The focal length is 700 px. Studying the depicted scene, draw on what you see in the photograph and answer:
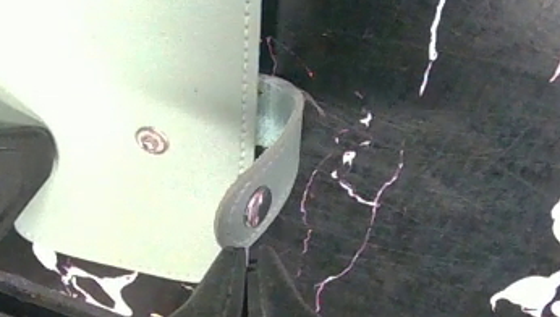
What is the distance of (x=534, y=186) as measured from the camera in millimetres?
183

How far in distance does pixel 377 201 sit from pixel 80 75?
8.7cm

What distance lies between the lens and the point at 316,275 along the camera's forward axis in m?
0.220

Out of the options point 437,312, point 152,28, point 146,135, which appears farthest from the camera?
point 437,312

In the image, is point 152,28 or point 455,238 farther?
point 455,238

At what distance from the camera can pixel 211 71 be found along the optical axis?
6.41 inches

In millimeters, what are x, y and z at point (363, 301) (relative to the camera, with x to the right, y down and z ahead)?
(26, 45, 223)

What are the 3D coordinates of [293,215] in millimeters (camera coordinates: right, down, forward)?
(4, 17, 207)

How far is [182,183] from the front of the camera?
18.7 cm

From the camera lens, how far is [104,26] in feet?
0.523

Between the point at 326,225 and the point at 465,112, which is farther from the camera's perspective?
the point at 326,225

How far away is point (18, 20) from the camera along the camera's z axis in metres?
0.163

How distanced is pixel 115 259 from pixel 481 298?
0.364 ft

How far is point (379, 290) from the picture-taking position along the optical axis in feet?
0.717

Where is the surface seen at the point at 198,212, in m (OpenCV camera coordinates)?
(-0.023, 0.015, 0.193)

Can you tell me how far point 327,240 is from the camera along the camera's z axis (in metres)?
0.210

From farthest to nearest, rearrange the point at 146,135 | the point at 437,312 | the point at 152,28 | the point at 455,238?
the point at 437,312, the point at 455,238, the point at 146,135, the point at 152,28

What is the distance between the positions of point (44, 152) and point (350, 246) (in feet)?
0.301

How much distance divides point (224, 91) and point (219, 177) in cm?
2.7

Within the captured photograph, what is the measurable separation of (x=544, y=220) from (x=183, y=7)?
110mm

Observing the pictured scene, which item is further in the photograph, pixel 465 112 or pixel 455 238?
pixel 455 238

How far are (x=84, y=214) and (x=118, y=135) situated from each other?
35mm

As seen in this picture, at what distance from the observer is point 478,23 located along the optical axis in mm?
159
